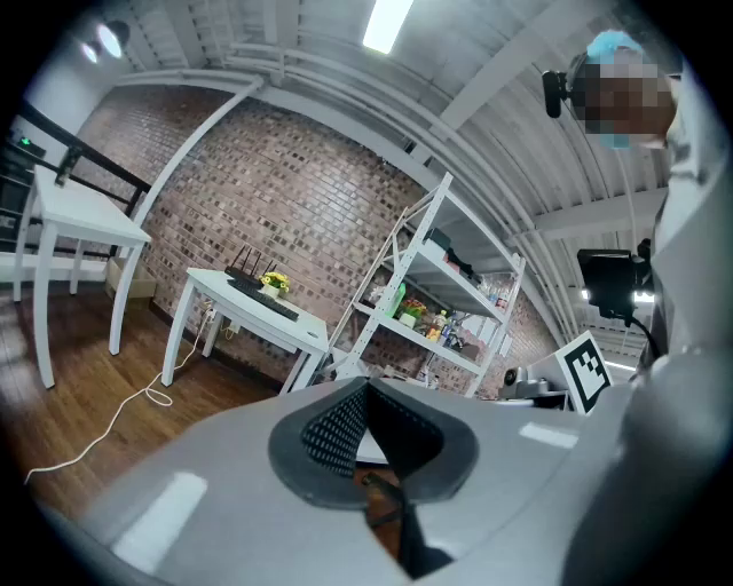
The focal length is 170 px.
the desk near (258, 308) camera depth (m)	0.776
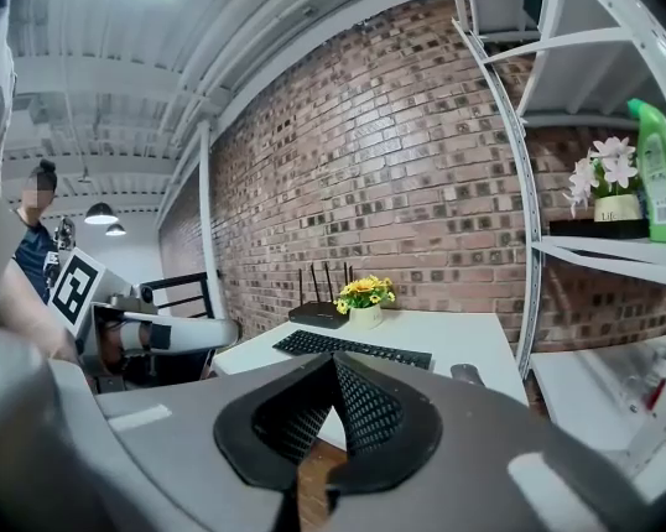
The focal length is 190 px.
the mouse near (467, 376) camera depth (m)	0.299
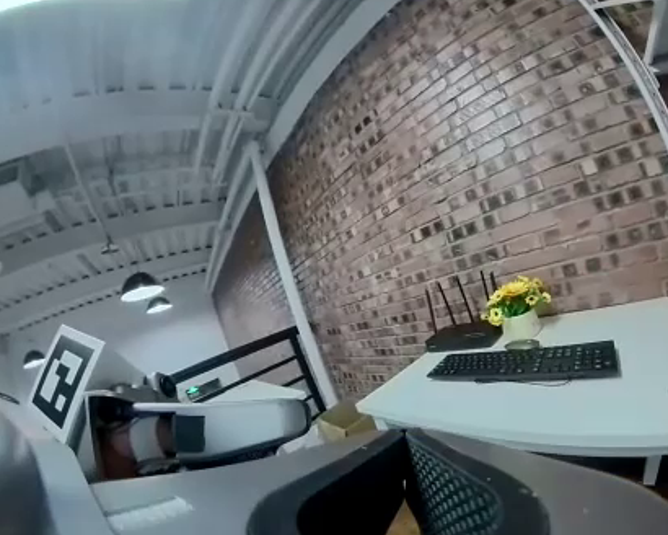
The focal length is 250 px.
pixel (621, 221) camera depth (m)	0.408
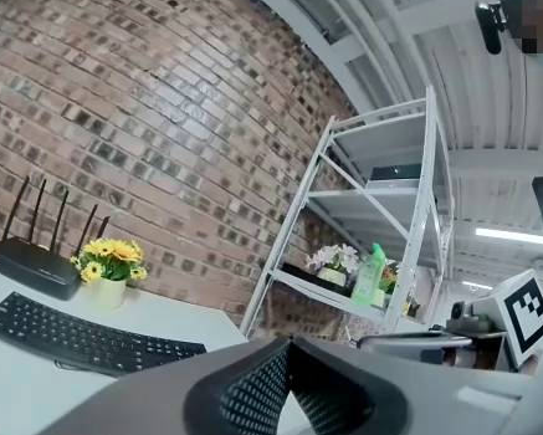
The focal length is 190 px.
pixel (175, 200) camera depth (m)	0.666
